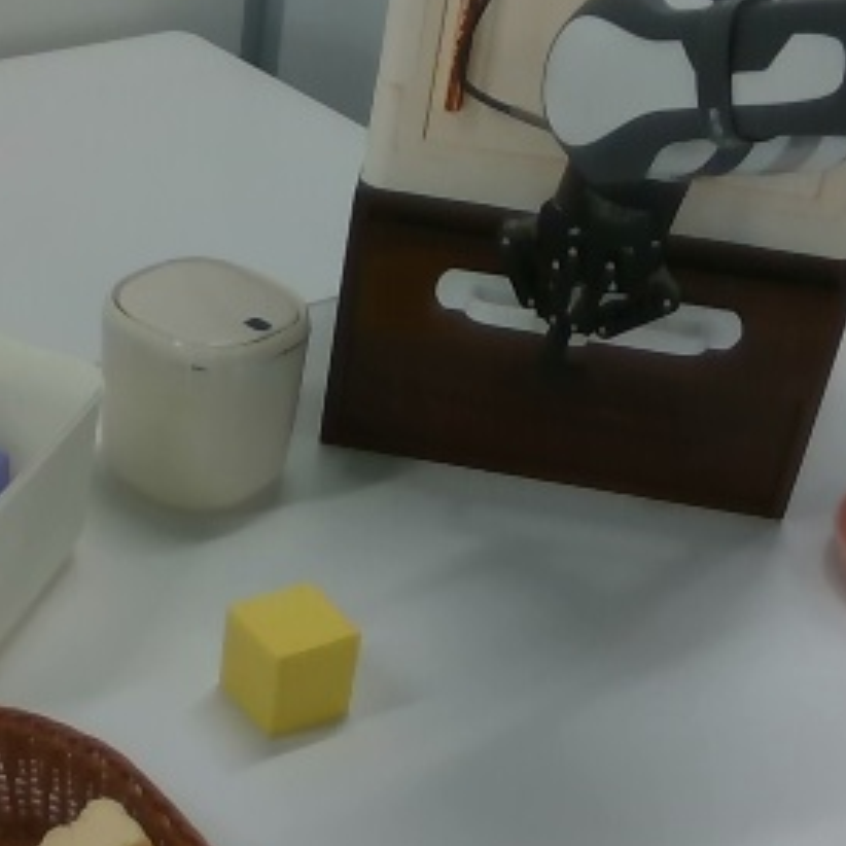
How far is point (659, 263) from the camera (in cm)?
117.9
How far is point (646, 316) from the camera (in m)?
1.204
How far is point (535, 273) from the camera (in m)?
1.238
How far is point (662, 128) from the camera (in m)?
0.922
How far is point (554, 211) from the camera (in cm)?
118.2
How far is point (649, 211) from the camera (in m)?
1.133
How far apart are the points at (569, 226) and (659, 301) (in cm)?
7.5
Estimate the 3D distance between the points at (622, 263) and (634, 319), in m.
0.044
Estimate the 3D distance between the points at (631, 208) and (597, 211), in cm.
2.1
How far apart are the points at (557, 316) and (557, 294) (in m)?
0.020
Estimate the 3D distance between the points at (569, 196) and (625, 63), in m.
0.224
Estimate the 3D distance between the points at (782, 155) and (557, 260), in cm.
23.3
